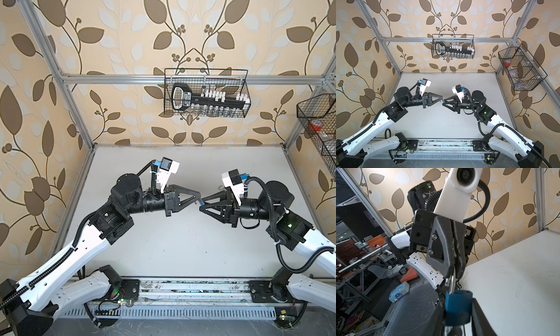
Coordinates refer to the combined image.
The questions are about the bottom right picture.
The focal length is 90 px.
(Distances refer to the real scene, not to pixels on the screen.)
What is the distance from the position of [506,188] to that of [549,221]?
1.258 feet

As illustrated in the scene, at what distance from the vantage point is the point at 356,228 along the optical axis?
70.9cm

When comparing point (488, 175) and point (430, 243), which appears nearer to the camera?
point (430, 243)

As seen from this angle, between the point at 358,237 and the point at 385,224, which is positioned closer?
the point at 385,224

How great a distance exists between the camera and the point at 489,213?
63.3cm

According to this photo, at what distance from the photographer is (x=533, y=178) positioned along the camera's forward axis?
0.537 meters

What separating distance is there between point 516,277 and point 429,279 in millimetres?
435

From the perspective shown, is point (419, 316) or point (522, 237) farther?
point (522, 237)

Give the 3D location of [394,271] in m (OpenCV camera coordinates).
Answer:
(-0.681, 0.235, 1.325)

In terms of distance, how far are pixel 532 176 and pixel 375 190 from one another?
97.8 centimetres

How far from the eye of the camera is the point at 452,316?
8.1cm

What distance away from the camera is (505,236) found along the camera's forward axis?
2.291 feet

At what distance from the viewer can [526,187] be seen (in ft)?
1.831

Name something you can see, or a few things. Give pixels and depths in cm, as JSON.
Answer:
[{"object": "mid-air blue padlock", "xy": [458, 306], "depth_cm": 8.1}]

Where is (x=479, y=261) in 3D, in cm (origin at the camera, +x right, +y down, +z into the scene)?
(24.5, 6.8, 69.2)

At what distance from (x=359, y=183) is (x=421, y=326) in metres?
0.825

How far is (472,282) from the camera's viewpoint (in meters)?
0.573

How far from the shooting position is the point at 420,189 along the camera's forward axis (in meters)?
0.189
